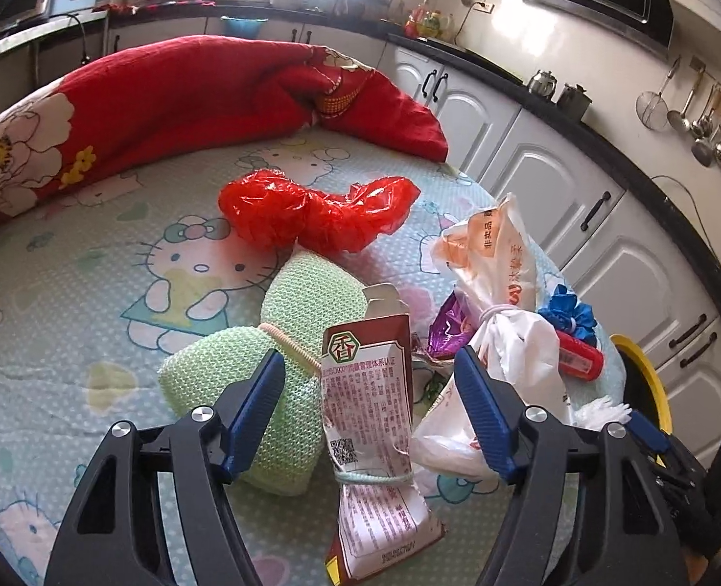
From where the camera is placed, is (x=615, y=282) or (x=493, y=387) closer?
(x=493, y=387)

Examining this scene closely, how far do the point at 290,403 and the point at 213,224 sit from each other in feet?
0.515

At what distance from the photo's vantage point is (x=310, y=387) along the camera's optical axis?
0.125m

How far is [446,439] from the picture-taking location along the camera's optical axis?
11.0cm

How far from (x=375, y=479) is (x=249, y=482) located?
0.190 ft

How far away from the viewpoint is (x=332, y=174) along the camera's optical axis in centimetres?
29.6

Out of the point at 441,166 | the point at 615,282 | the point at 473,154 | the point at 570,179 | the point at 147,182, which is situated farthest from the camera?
the point at 473,154

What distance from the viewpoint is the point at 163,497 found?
0.314 feet

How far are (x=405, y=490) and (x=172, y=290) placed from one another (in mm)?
172

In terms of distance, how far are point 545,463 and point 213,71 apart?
0.366m

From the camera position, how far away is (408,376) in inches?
4.53

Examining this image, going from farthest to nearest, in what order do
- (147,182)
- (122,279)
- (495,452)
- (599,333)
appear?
(599,333) > (147,182) > (122,279) > (495,452)

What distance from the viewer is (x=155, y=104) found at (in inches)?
7.63

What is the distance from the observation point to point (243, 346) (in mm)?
126

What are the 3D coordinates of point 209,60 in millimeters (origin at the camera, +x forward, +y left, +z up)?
(204, 152, 228)

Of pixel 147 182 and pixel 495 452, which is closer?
pixel 495 452

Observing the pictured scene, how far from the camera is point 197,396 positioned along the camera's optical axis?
10.8 cm

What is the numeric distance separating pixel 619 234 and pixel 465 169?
22.37 inches

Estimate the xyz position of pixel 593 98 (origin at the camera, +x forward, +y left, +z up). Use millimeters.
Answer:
(797, -1005, 829)

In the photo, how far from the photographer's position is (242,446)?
7.0cm

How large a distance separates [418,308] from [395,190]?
8.7 cm

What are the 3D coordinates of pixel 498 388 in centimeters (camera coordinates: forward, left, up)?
(8.7, -4.4, -3.1)

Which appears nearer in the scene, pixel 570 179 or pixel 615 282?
pixel 615 282
